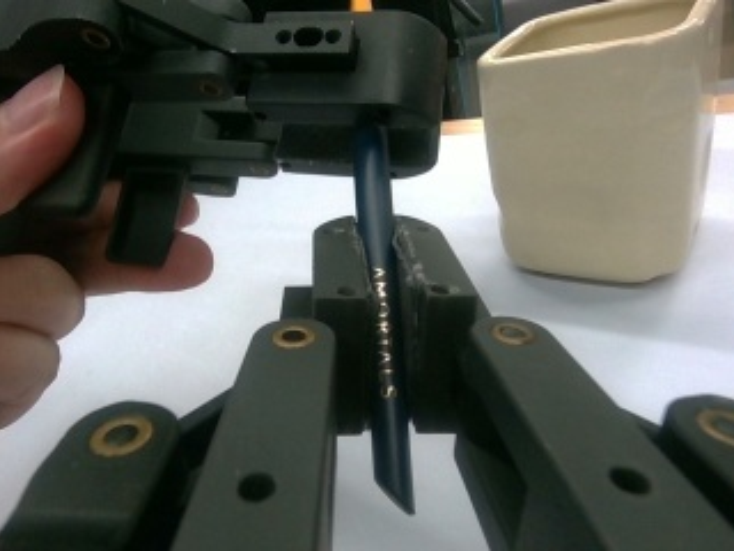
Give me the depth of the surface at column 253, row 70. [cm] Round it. 11
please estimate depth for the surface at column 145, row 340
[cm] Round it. 30
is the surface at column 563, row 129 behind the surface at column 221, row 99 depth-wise yep
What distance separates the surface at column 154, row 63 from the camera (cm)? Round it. 11
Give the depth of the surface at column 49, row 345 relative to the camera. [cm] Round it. 13
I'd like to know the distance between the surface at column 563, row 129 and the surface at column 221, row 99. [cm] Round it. 14
